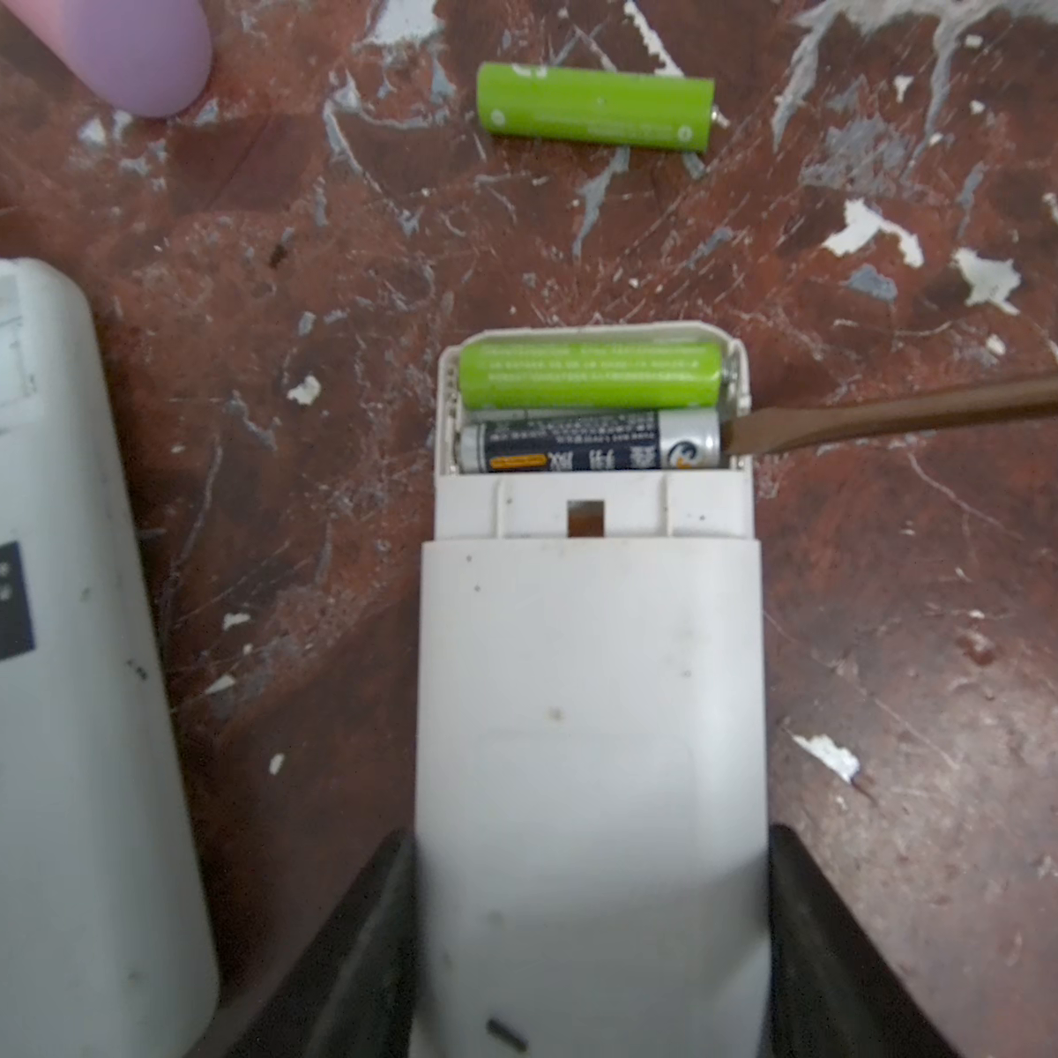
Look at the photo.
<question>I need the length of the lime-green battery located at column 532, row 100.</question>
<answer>Approx. 1.7 inches.</answer>
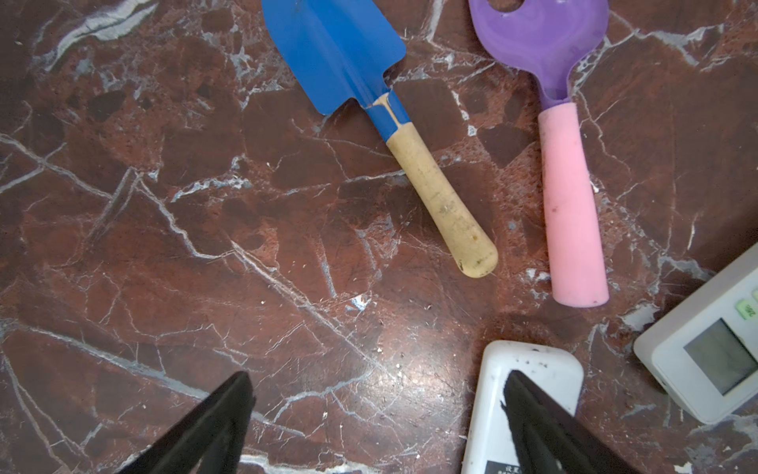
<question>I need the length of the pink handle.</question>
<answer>Approx. 3.9 inches.</answer>
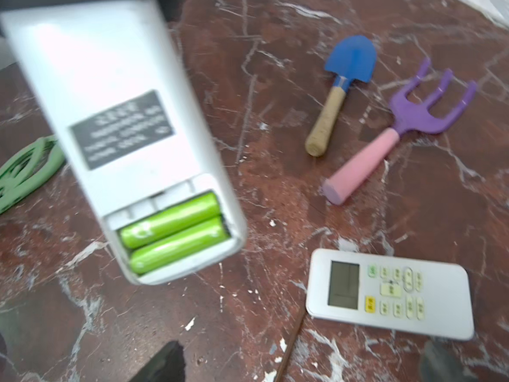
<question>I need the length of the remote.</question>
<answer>Approx. 5.2 inches.</answer>
